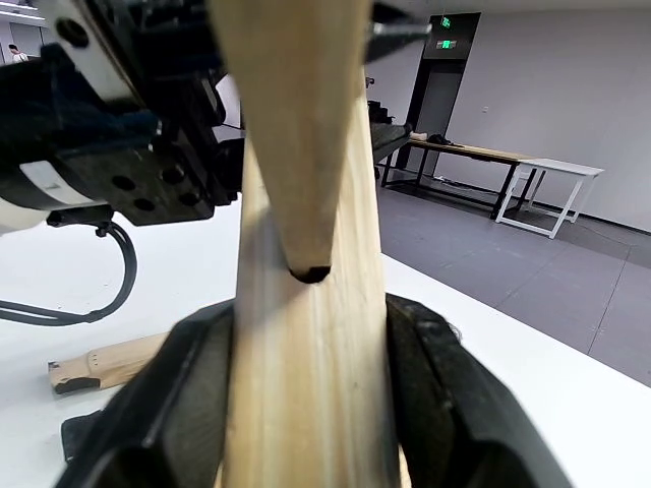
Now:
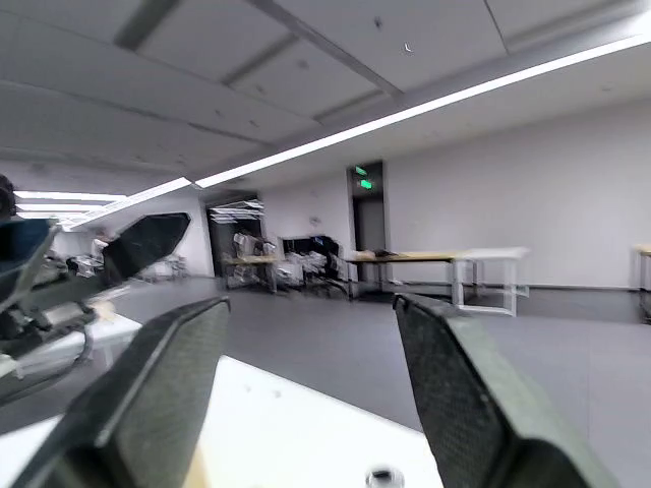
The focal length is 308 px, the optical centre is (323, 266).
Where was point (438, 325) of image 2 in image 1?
on the gripper
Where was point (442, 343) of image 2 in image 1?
on the gripper
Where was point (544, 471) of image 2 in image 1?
on the gripper
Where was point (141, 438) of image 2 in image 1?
on the gripper
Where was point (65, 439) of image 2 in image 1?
on the gripper
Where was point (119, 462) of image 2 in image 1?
on the gripper
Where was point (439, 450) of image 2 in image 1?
on the gripper
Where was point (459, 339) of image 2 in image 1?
on the gripper
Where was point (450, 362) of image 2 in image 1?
on the gripper
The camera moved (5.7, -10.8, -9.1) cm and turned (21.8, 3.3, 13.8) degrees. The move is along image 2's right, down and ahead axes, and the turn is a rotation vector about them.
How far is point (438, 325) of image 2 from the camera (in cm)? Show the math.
In image 1: it moves with the camera, so can't triangulate
Depth by eye ≈ 6.9 cm
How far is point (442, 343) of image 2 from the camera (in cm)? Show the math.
In image 1: it moves with the camera, so can't triangulate
Depth by eye ≈ 6.7 cm
